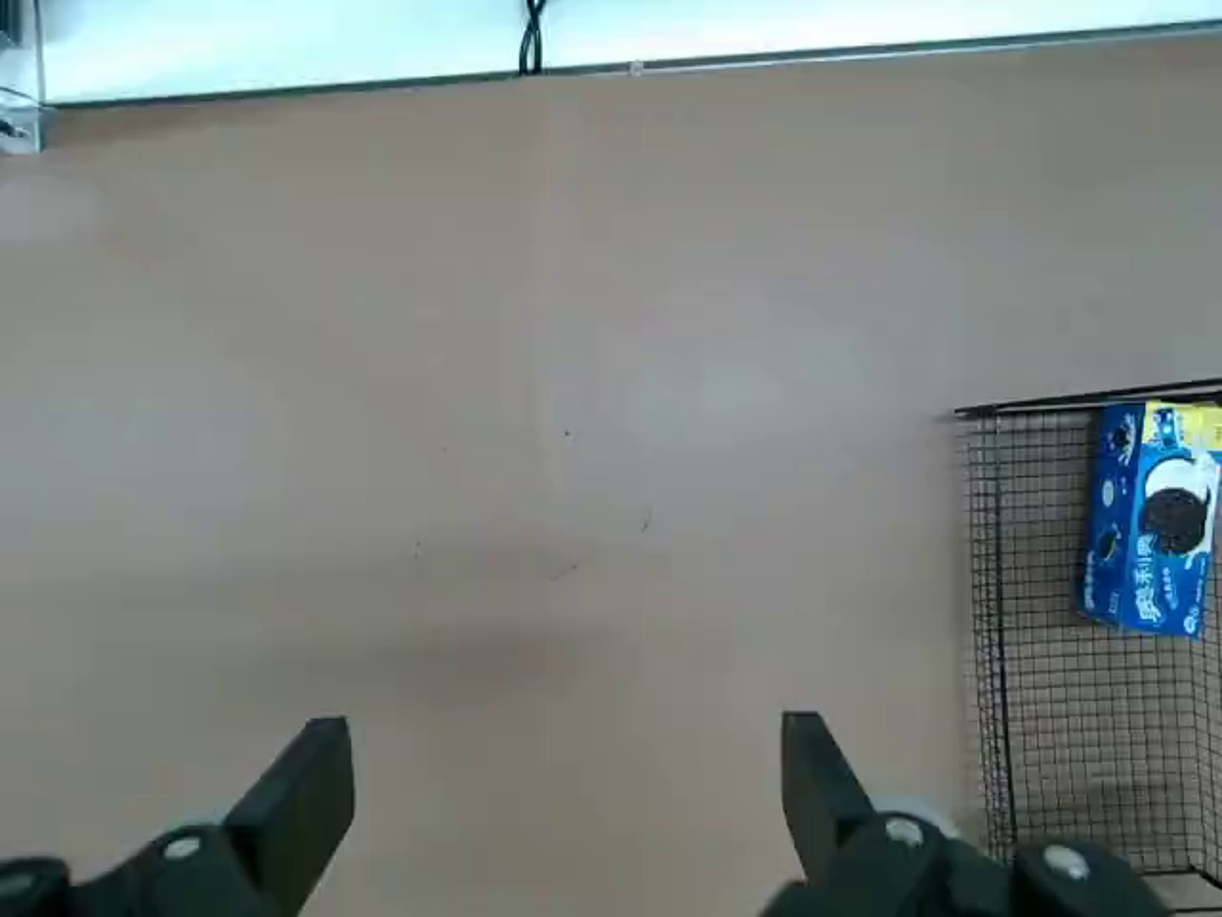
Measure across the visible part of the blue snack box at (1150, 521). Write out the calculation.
Physical size ≈ 17.1 cm
Endpoints: (1139, 629), (1163, 403)
Size in pixels = sqrt((1163 - 1139)^2 + (629 - 403)^2) = 227 px
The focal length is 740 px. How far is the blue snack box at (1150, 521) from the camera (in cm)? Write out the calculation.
Depth = focal length * physical size / size in pixels = 740 * 17.1 / 227 = 55.7 cm
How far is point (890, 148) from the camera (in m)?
0.613
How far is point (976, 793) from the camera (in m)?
0.615
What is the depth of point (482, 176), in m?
0.616
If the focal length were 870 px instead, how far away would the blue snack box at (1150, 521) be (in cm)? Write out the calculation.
Depth = focal length * physical size / size in pixels = 870 * 17.1 / 227 = 65.5 cm
